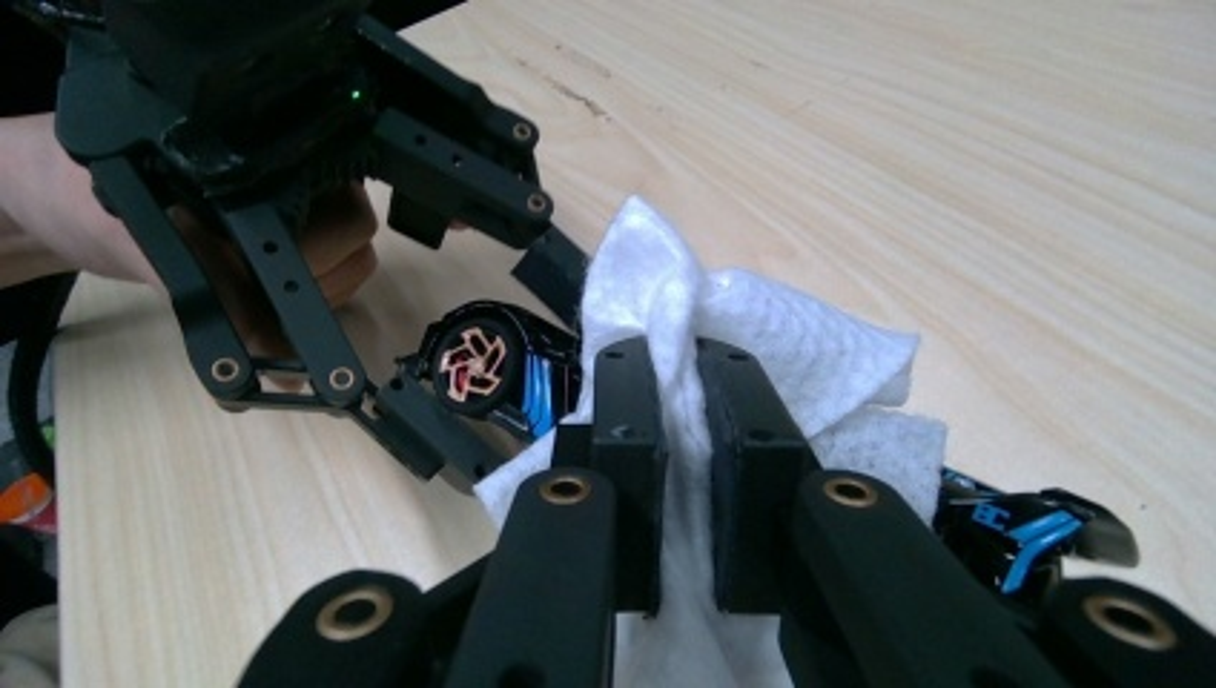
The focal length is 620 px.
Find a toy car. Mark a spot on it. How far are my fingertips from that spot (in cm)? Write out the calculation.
Where the fingertips would meet: pixel (655, 391), depth ≈ 11.2 cm
Toy car: pixel (494, 359), depth ≈ 13.3 cm
Forward = object depth − fingertip depth = 13.3 − 11.2 = 2.1 cm
Right of the fingertips ≈ -3.3 cm
Down from the fingertips ≈ -0.5 cm
Straight-line distance = √(forward² + right² + down²) = √(2.1² + (-3.3)² + (-0.5)²) = 3.9 cm
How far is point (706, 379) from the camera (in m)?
0.095
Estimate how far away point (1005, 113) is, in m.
0.256
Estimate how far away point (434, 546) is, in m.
0.178
